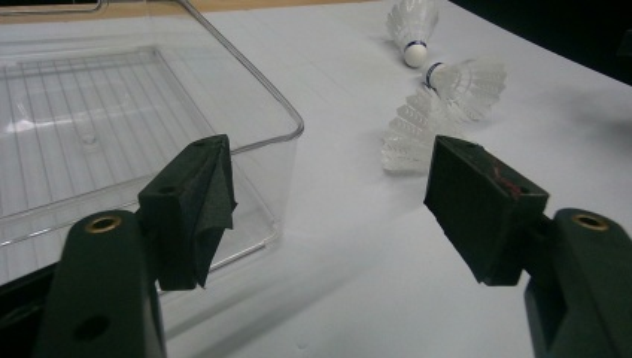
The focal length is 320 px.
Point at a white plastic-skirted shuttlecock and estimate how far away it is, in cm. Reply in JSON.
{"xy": [422, 121], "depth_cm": 22.1}
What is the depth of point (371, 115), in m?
0.295
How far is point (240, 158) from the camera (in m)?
0.123
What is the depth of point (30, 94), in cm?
23.6
